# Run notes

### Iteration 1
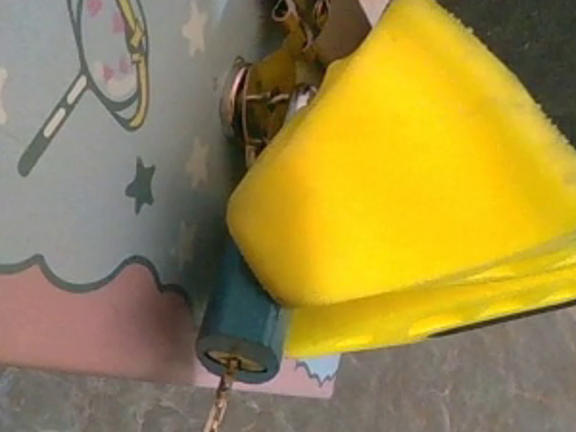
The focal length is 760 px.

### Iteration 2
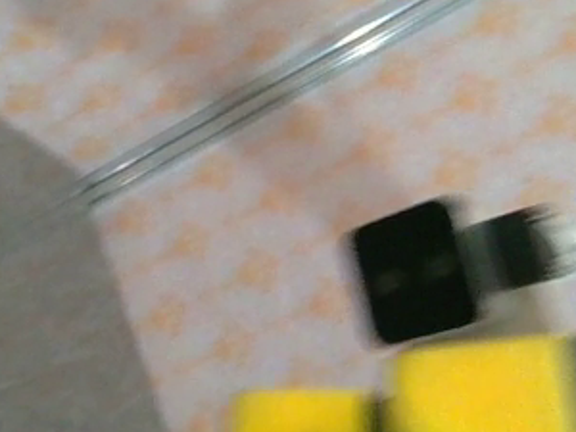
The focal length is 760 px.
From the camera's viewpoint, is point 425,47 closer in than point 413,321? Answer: No.
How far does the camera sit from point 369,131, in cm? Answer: About 92.0 cm from the camera.
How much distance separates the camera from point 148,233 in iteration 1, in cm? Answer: 8.8 cm.
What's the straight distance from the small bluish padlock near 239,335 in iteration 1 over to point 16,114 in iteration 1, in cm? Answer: About 3.8 cm.
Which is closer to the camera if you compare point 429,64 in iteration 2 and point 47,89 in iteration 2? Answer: point 47,89 in iteration 2
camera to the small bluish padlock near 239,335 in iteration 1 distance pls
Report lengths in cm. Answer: The depth is 9.0 cm.
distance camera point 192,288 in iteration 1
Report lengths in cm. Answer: The camera is 9.9 cm from point 192,288 in iteration 1.
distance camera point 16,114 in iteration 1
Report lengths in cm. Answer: It's about 6.6 cm away.
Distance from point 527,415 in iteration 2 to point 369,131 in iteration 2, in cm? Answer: roughly 78.4 cm
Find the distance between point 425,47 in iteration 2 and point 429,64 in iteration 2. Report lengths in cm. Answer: My estimate is 2.4 cm.
